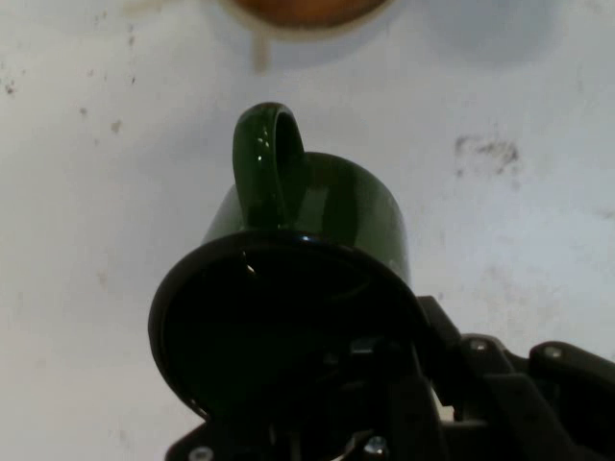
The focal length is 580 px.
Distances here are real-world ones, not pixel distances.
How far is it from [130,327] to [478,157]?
0.766 ft

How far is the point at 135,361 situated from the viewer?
0.360m

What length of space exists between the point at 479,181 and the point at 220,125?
0.164 metres

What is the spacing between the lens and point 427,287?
327mm

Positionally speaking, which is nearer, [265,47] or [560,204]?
[560,204]

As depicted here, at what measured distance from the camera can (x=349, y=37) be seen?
1.211ft

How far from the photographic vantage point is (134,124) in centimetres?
38.6

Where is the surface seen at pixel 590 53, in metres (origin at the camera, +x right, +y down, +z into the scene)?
(0.161, -0.101, 0.334)

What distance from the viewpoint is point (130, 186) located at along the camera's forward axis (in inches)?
14.83

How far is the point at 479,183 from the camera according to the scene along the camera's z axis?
33.1 cm

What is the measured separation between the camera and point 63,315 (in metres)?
0.374

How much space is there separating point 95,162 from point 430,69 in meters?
0.223

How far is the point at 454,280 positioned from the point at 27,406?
0.912 ft

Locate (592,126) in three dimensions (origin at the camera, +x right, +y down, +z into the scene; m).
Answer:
(0.158, -0.058, 0.326)

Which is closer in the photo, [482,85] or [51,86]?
[482,85]

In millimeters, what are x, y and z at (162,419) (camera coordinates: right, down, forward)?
(-87, 114, 352)

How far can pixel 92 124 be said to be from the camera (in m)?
0.393

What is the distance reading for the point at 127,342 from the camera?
0.362m

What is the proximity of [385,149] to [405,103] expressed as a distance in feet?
0.101

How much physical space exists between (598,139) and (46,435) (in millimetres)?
374
